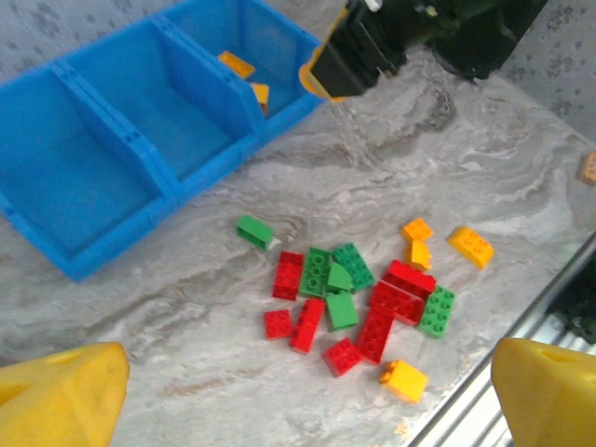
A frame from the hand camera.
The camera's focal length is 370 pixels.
Prompt: Approaching the green lego at pixel (251, 228) to sweep it apart from the green brick at pixel (346, 255): come at it from the right or left, in camera terms?
Response: right

Prompt: If this photo were flipped left-to-right, would the green lego at pixel (251, 228) appear to the right or left of the red lego at pixel (342, 356)?
Response: right

Prompt: Which is safer from a crop that removes the top part of the photo, the red lego at pixel (342, 356) or the green brick at pixel (346, 255)?
Response: the red lego

